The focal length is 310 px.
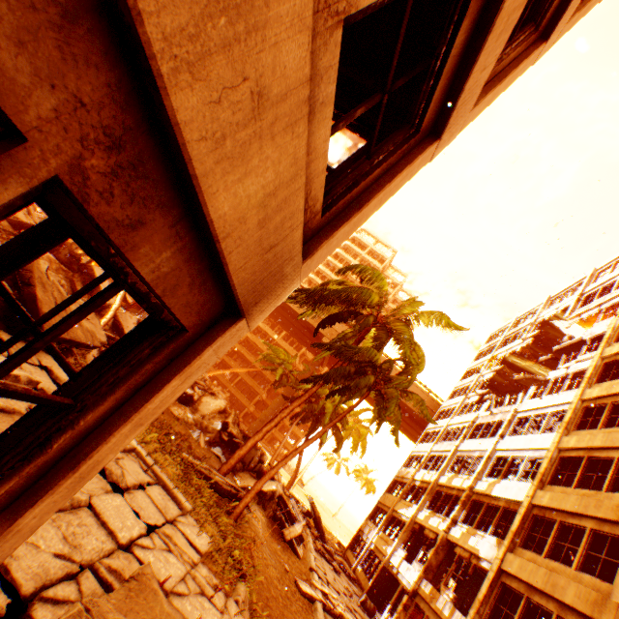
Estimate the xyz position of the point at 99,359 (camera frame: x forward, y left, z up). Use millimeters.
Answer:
(2336, 1588, -376)

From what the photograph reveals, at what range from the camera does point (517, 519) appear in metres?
13.5

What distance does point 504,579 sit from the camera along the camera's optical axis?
12250 mm

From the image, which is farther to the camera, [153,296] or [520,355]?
[520,355]

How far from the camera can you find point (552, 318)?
28.1 metres

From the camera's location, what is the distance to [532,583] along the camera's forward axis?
10992mm

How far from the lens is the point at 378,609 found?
718 inches

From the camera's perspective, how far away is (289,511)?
16.7 meters

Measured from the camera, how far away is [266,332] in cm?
5941

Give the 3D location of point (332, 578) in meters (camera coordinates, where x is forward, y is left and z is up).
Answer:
(16.70, -1.23, -14.54)

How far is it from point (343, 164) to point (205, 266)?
220 centimetres

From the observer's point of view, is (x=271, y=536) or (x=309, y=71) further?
(x=271, y=536)

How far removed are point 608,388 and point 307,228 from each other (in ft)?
62.5

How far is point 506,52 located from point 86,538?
7974 millimetres

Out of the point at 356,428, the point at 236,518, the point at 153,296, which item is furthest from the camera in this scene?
the point at 356,428

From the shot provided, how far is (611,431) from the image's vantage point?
1288cm

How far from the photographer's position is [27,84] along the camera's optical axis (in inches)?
31.1

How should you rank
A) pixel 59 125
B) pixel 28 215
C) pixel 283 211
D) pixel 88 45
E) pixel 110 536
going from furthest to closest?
1. pixel 28 215
2. pixel 110 536
3. pixel 283 211
4. pixel 59 125
5. pixel 88 45

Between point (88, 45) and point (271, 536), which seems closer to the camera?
point (88, 45)

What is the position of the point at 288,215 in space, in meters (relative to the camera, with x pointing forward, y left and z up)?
(1.96, 0.13, 0.60)

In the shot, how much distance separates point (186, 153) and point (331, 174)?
2.41 meters

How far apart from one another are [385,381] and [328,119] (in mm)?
11814

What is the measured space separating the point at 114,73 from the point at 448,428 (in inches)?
1310
